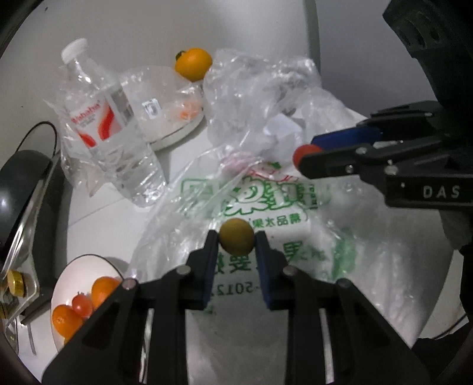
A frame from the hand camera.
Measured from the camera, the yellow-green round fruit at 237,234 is 11.0 centimeters away.
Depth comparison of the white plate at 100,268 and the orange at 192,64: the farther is the orange.
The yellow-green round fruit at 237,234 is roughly 2.2 centimeters across.
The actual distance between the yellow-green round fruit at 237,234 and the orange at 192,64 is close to 41.4 centimeters.
